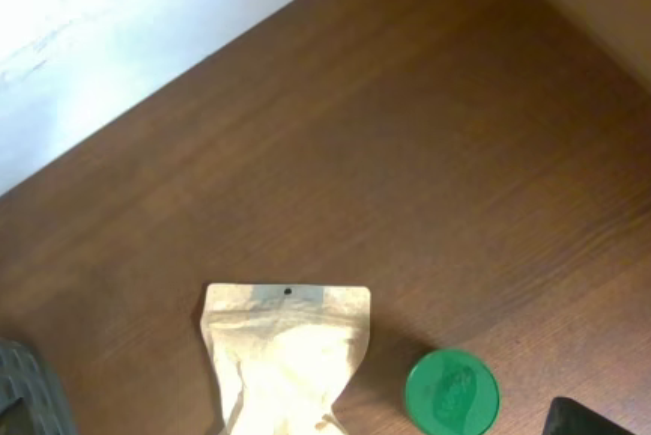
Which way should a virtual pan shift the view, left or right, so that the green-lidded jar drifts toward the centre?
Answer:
right
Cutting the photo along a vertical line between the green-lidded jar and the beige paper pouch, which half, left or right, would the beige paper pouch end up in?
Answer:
left
